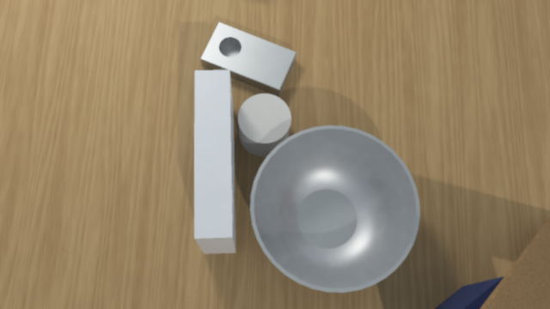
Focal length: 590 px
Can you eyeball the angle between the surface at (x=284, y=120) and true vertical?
90 degrees

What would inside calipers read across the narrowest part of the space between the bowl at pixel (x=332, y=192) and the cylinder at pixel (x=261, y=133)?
1.1cm

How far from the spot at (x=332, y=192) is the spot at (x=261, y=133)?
8.7cm

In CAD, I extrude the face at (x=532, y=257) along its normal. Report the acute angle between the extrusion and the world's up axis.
41 degrees

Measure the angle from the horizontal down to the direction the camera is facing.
73 degrees

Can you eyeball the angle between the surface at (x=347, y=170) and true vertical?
45 degrees

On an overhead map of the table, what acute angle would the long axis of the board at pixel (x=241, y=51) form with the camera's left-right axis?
22 degrees

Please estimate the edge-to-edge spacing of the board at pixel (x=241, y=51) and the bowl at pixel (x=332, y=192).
6.6cm

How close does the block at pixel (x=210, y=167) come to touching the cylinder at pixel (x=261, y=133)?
0.5cm

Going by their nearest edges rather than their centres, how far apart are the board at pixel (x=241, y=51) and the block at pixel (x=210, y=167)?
2.9cm

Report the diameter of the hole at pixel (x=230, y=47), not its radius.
2.2cm

